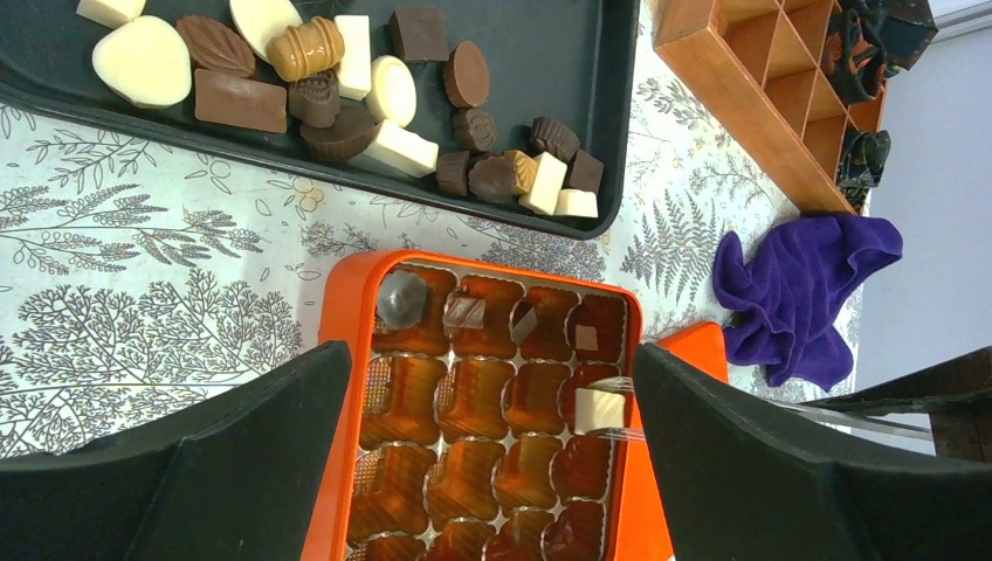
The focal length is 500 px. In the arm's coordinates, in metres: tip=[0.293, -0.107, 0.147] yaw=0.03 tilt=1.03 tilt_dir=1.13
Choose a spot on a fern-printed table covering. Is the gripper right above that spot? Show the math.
Fern-printed table covering: at (173, 246)
Going straight down, the gripper lands at: (375, 329)
Offset right in the picture ≈ -0.070 m
Offset up in the picture ≈ 0.035 m
Picture right, in the arm's axes = (cos(yaw), sin(yaw)) = (cos(0.03), sin(0.03)) = (1.000, 0.030)
Picture up, in the arm's axes = (-sin(yaw), cos(yaw)) = (-0.030, 1.000)
Move = offset right × picture right + offset up × picture up = -0.070 × (1.000, 0.030) + 0.035 × (-0.030, 1.000) = (-0.071, 0.033) m
Goal = tip + move = (0.293, -0.107) + (-0.071, 0.033) = (0.222, -0.074) m
Distance to move = √((-0.071)² + 0.033²) = 0.078 m
Lined up (within 0.02 m)? 0.078 ≥ 0.02, so no
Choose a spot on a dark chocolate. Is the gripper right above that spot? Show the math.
Dark chocolate: at (418, 32)
Going straight down, the gripper lands at: (375, 329)
Offset right in the picture ≈ 0.038 m
Offset up in the picture ≈ 0.153 m
Picture right, in the arm's axes = (cos(yaw), sin(yaw)) = (cos(0.03), sin(0.03)) = (1.000, 0.030)
Picture up, in the arm's axes = (-sin(yaw), cos(yaw)) = (-0.030, 1.000)
Move = offset right × picture right + offset up × picture up = 0.038 × (1.000, 0.030) + 0.153 × (-0.030, 1.000) = (0.033, 0.154) m
Goal = tip + move = (0.293, -0.107) + (0.033, 0.154) = (0.326, 0.047) m
Distance to move = √(0.033² + 0.154²) = 0.157 m
Lined up (within 0.02 m)? 0.157 ≥ 0.02, so no
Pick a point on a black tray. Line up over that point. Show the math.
Black tray: at (556, 43)
Going straight down, the gripper lands at: (375, 329)
Offset right in the picture ≈ 0.152 m
Offset up in the picture ≈ 0.186 m
Picture right, in the arm's axes = (cos(yaw), sin(yaw)) = (cos(0.03), sin(0.03)) = (1.000, 0.030)
Picture up, in the arm's axes = (-sin(yaw), cos(yaw)) = (-0.030, 1.000)
Move = offset right × picture right + offset up × picture up = 0.152 × (1.000, 0.030) + 0.186 × (-0.030, 1.000) = (0.146, 0.191) m
Goal = tip + move = (0.293, -0.107) + (0.146, 0.191) = (0.439, 0.084) m
Distance to move = √(0.146² + 0.191²) = 0.240 m
Lined up before the move (within 0.02 m)? 0.240 ≥ 0.02, so no
